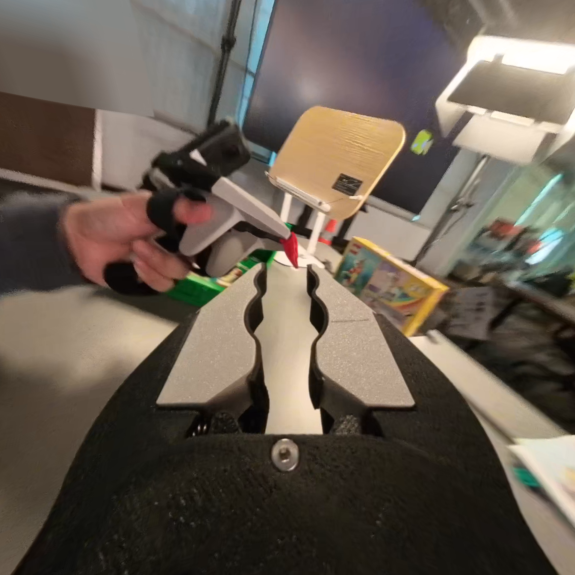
* **the surface at <103, 405> to the surface at <57, 418> straight line (millimeters):** 28
* **the surface at <103, 405> z distance from camera (millimeters):** 203
* **measured depth of the surface at <150, 15> (millimeters):** 1915
* **range the surface at <404, 568> to the surface at <150, 15> (millimeters):** 3102
